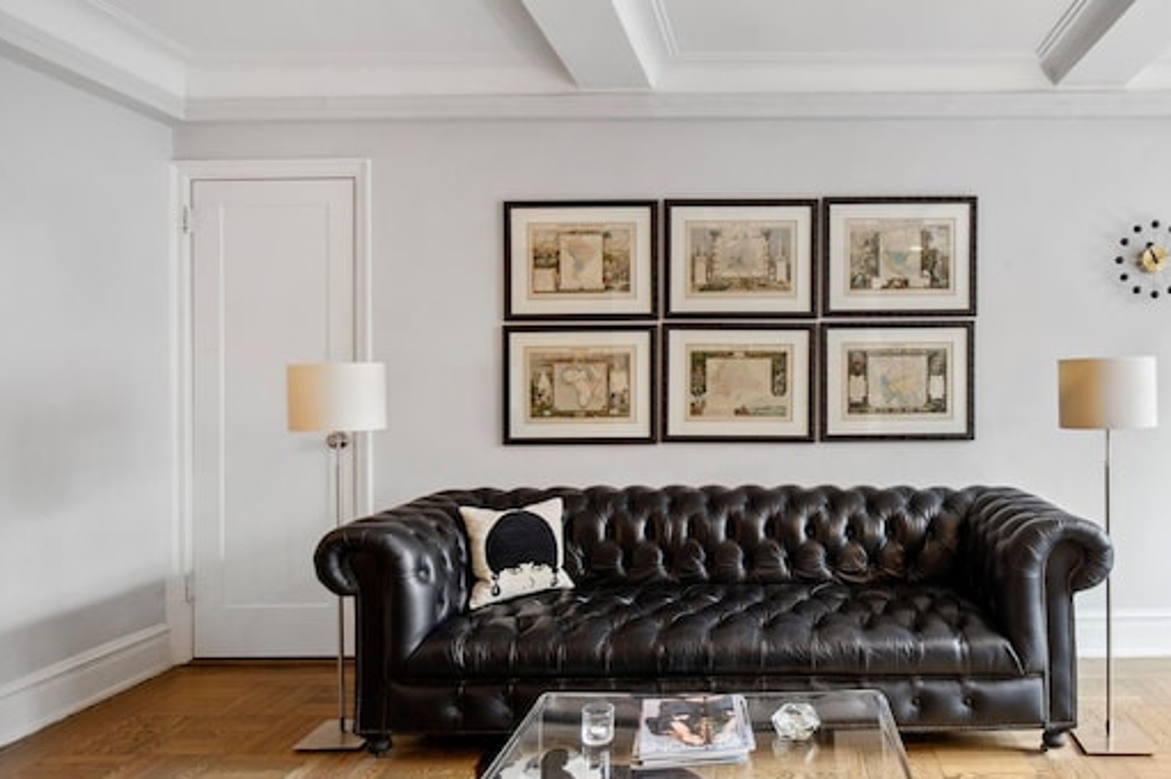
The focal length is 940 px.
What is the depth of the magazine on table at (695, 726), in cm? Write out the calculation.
Endpoints: (635, 735), (753, 728)
Physical size ~ 30.4 cm
Size in pixels = sqrt((753 - 635)**2 + (735 - 728)**2) = 118 px
Distance = focal length * physical size / size in pixels = 940 * 30.4 / 118 = 242.2 cm
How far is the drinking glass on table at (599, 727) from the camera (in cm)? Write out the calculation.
Endpoints: (597, 701), (597, 749)
Physical size ~ 12.7 cm
Size in pixels = 749 - 701 = 48 px
Distance = focal length * physical size / size in pixels = 940 * 12.7 / 48 = 248.7 cm
